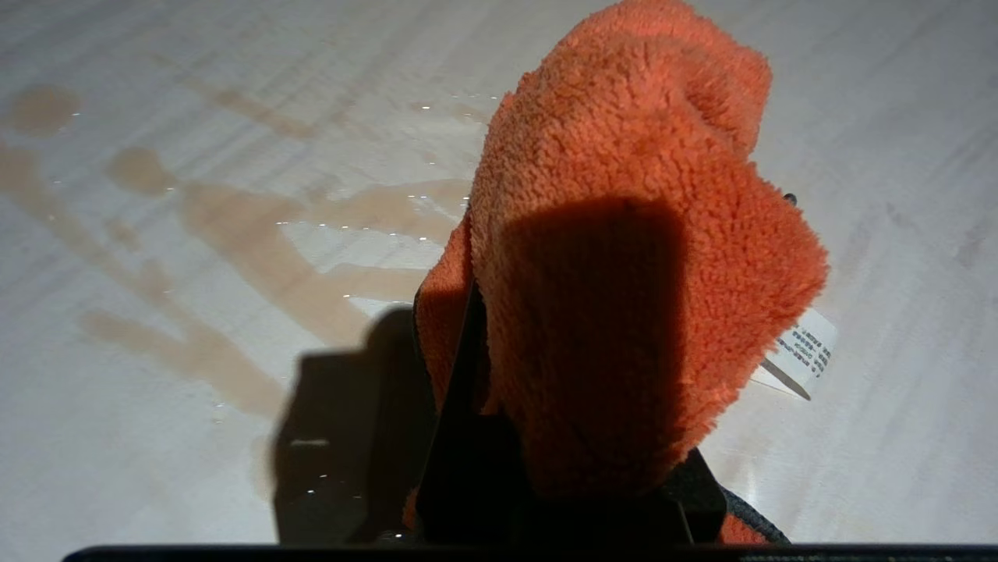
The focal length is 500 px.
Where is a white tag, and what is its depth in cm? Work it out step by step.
Pixel: (804, 350)
Edge pixels: (779, 390), (820, 313)
Size in pixels = √((820 − 779)² + (390 − 313)²) = 87 px
Actual size ≈ 2.3 cm
Distance from the camera = focal length × actual size / size in pixels = 500 × 2.3 / 87 = 13.2 cm
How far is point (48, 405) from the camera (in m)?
0.114
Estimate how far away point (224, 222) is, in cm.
12.6
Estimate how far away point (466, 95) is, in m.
0.138
